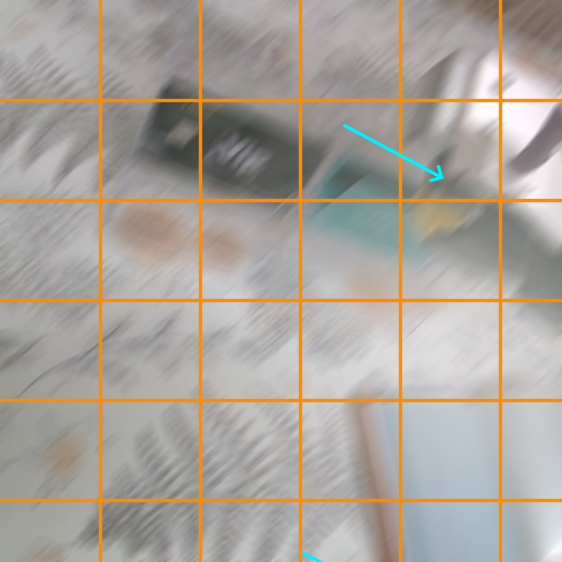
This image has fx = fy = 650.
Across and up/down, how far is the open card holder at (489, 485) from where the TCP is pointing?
right 10.7 cm / down 21.4 cm

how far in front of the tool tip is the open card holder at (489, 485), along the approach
19.7 cm

